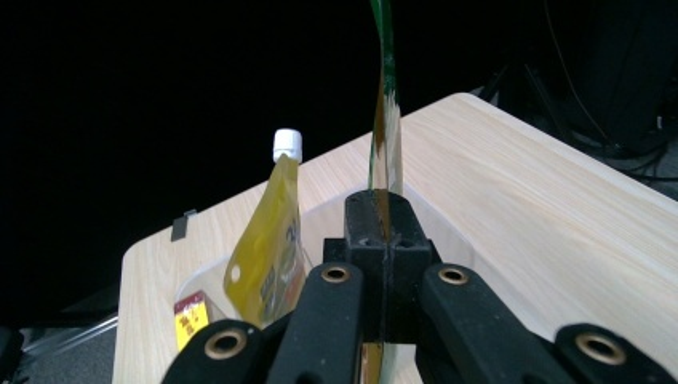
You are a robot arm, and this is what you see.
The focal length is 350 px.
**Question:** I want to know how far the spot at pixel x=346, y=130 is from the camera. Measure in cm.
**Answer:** 105.4 centimeters.

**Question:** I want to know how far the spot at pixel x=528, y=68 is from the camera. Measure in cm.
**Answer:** 125.8 centimeters.

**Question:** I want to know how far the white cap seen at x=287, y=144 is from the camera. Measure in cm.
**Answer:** 24.6 centimeters.

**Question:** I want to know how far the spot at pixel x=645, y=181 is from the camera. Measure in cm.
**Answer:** 113.0 centimeters.

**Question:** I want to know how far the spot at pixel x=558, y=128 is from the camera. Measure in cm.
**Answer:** 126.6 centimeters.

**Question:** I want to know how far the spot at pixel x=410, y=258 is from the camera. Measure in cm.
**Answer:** 7.7 centimeters.

